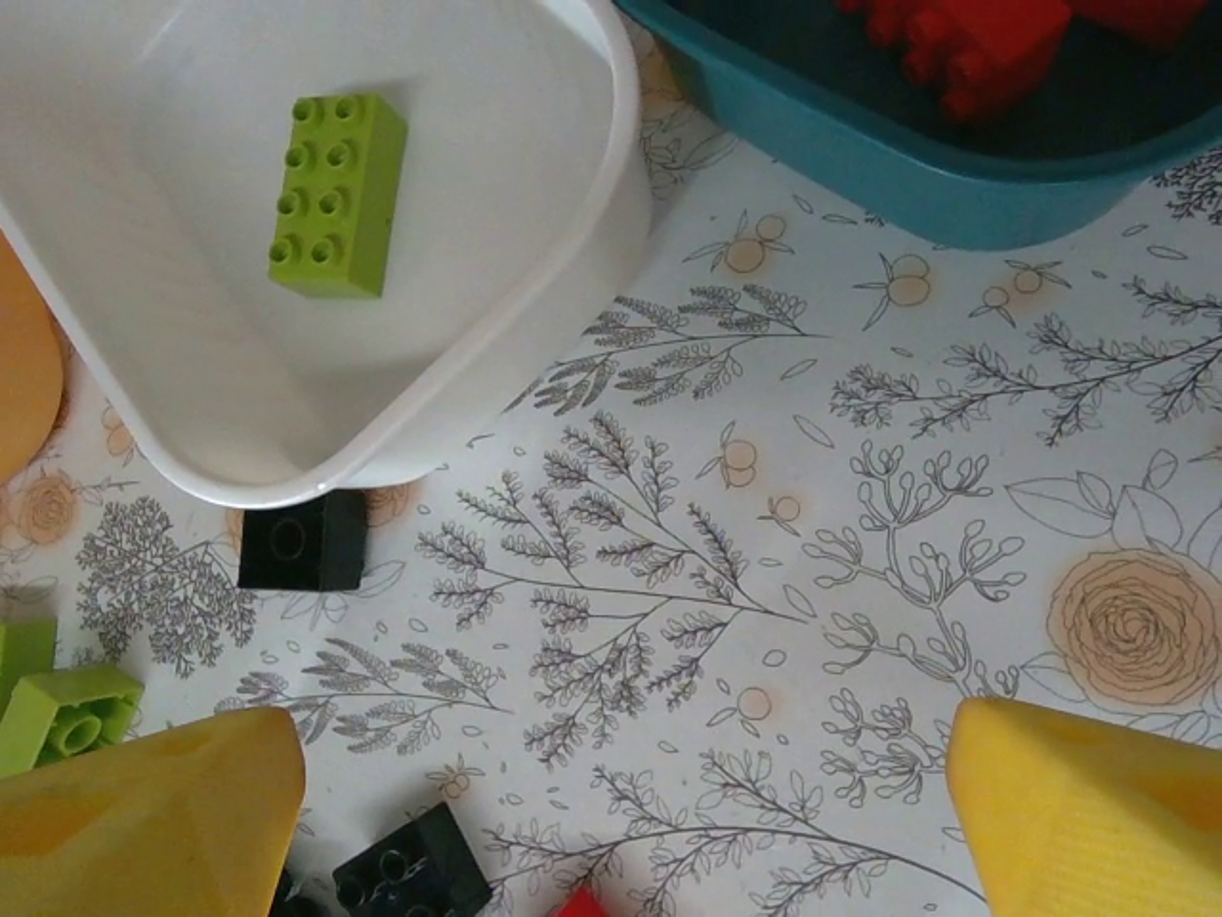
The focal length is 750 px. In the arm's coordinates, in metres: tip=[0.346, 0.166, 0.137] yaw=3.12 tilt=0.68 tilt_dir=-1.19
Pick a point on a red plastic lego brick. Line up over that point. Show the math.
Red plastic lego brick: at (982, 52)
Where the gripper would land: (751, 657)
Offset right in the picture ≈ 0.068 m
Offset up in the picture ≈ 0.146 m
Picture right, in the arm's axes = (cos(yaw), sin(yaw)) = (cos(3.12), sin(3.12)) = (-1.000, 0.022)
Picture up, in the arm's axes = (-sin(yaw), cos(yaw)) = (-0.022, -1.000)
Move = offset right × picture right + offset up × picture up = 0.068 × (-1.000, 0.022) + 0.146 × (-0.022, -1.000) = (-0.071, -0.145) m
Goal = tip + move = (0.346, 0.166) + (-0.071, -0.145) = (0.275, 0.021) m
Length of the move = √((-0.071)² + (-0.145)²) = 0.161 m
Lined up already (within 0.02 m)? 0.161 ≥ 0.02, so no
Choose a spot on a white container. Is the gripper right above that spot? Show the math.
White container: at (270, 396)
Where the gripper would land: (751, 657)
Offset right in the picture ≈ -0.153 m
Offset up in the picture ≈ 0.085 m
Picture right, in the arm's axes = (cos(yaw), sin(yaw)) = (cos(3.12), sin(3.12)) = (-1.000, 0.022)
Picture up, in the arm's axes = (-sin(yaw), cos(yaw)) = (-0.022, -1.000)
Move = offset right × picture right + offset up × picture up = -0.153 × (-1.000, 0.022) + 0.085 × (-0.022, -1.000) = (0.151, -0.088) m
Goal = tip + move = (0.346, 0.166) + (0.151, -0.088) = (0.497, 0.078) m
Length of the move = √(0.151² + (-0.088)²) = 0.175 m
Lined up (within 0.02 m)? 0.175 ≥ 0.02, so no
